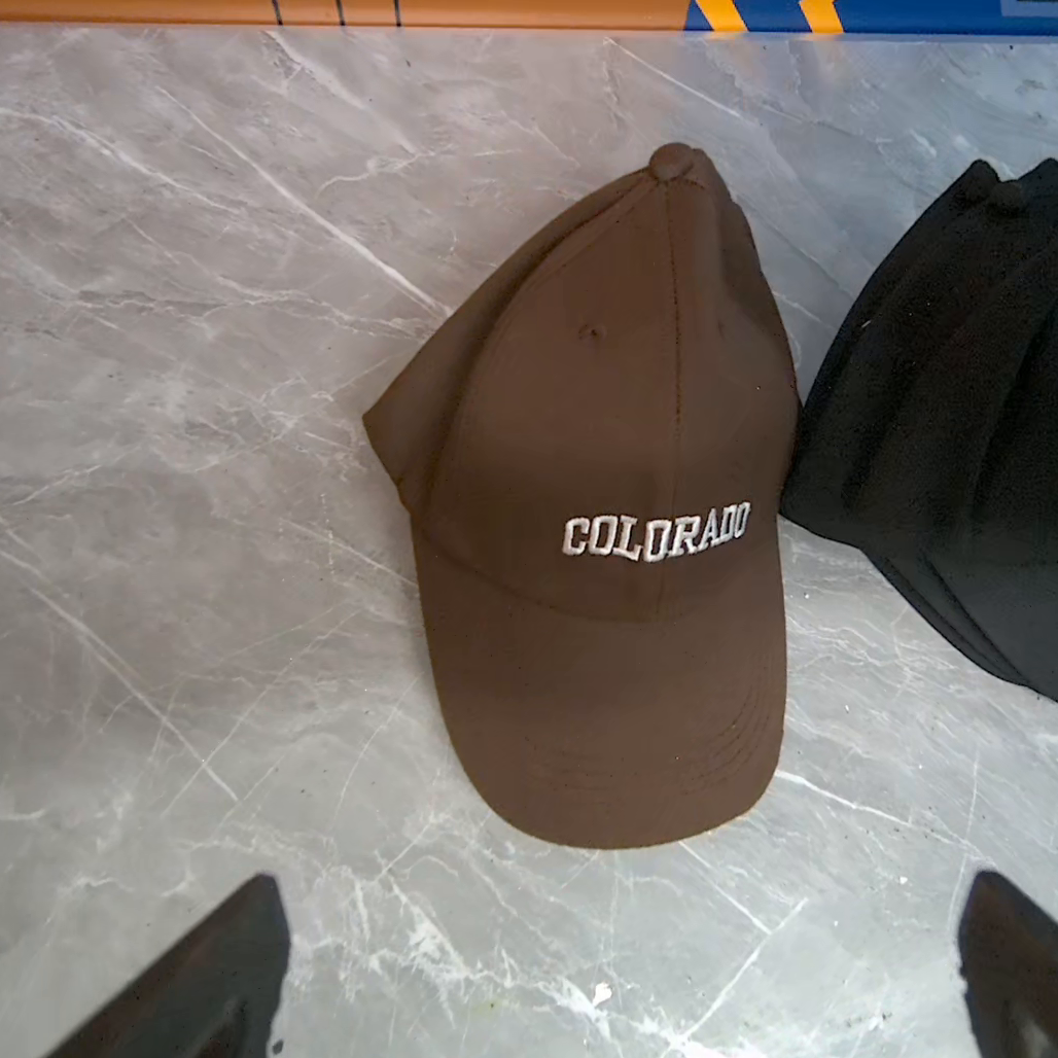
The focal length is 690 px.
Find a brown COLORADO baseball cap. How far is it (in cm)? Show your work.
Position in the image: (580, 430)
Endpoints: (536, 234), (697, 832)
Size in the image = √((697 - 536)² + (832 - 234)²) = 619 px
Real size ≈ 22.5 cm
Depth = focal length × real size / size in the image = 690 × 22.5 / 619 = 25.1 cm
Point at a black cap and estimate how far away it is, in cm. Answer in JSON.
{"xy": [1026, 387], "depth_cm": 27.9}
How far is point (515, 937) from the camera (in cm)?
26.8
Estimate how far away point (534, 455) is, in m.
0.245
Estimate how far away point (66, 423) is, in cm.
30.8
